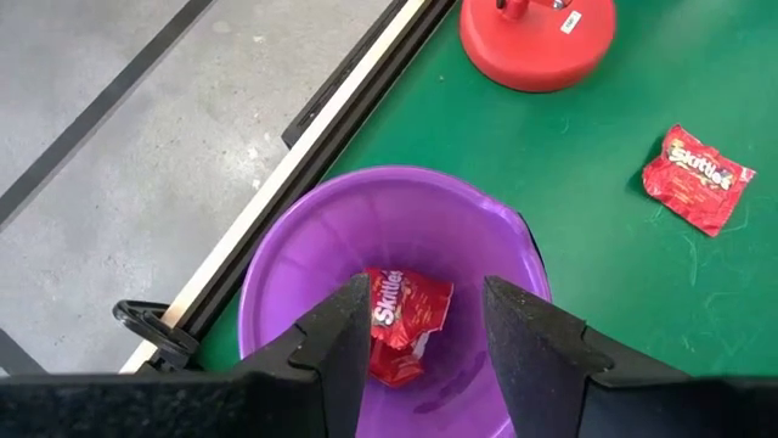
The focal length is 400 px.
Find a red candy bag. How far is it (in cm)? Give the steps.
Pixel: (695, 180)
Edges: (660, 155), (735, 205)
Span in pixels = √((735 − 660)² + (205 − 155)²) = 90 px
Physical span ≈ 7.6 cm
Depth = focal length × physical span / span in pixels = 400 × 7.6 / 90 = 33.8 cm
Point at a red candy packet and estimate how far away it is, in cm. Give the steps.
Pixel: (409, 297)
Edges: (409, 271), (409, 381)
Span in pixels = 381 − 271 = 110 px
Physical span ≈ 8.2 cm
Depth = focal length × physical span / span in pixels = 400 × 8.2 / 110 = 29.8 cm
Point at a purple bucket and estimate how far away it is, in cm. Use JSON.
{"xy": [395, 217], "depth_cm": 26.8}
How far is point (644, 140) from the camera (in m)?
0.368
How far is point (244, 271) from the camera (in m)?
0.348
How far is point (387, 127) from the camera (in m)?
0.382
